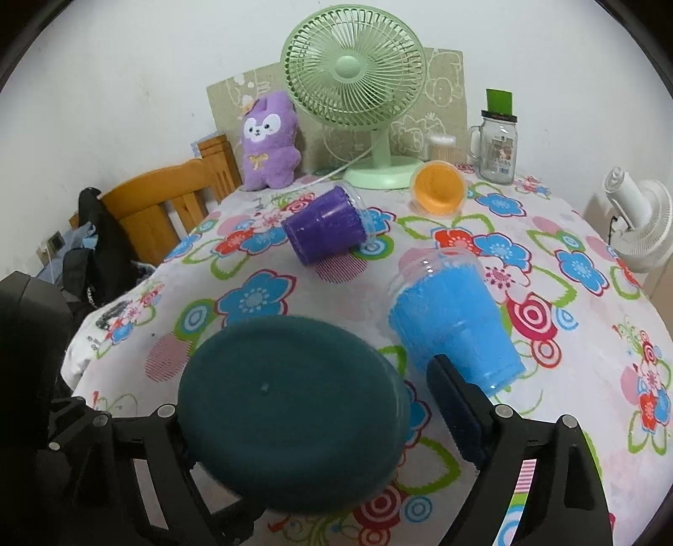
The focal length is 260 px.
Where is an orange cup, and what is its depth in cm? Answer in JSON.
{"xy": [437, 189], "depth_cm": 33.8}
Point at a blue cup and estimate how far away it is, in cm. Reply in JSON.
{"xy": [454, 318], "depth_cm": 11.7}
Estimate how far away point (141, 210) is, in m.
0.650
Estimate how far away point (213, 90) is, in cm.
44.6
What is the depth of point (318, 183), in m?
0.491
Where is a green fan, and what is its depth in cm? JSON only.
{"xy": [358, 105], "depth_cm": 30.6}
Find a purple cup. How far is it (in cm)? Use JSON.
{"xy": [324, 229], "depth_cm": 24.5}
